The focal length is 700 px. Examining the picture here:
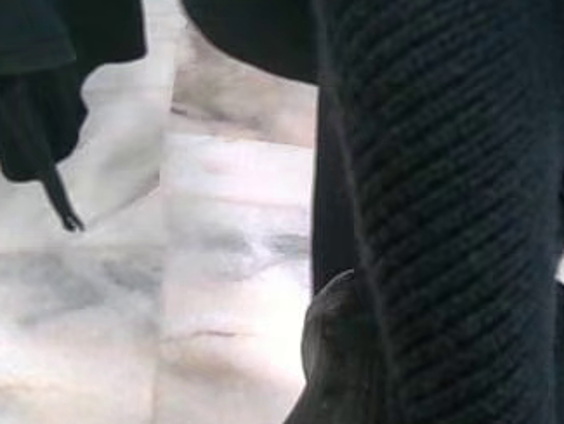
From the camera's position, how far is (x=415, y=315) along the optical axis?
0.056 meters

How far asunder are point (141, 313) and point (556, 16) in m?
0.967

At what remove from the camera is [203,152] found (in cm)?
114.5

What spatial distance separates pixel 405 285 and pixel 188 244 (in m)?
1.005

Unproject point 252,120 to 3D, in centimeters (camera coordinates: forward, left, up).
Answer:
(117.3, 4.4, 14.5)

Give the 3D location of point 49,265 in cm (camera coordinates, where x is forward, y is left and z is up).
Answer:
(105.5, 32.9, -7.9)

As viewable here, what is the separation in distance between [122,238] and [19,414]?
280mm

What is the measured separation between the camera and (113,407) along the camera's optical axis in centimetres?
91.8

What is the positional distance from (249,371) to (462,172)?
2.948 ft

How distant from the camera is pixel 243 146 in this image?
45.02 inches

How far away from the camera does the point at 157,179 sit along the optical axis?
1123 millimetres

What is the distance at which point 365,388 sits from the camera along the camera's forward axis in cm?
6.4

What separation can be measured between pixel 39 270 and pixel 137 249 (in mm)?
141

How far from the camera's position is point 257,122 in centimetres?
117.0

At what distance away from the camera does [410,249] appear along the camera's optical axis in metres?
0.056

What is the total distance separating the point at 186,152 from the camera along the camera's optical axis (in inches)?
45.23

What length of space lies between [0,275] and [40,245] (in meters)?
0.067

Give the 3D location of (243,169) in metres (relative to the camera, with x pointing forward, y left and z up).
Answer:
(1.116, 0.056, 0.064)
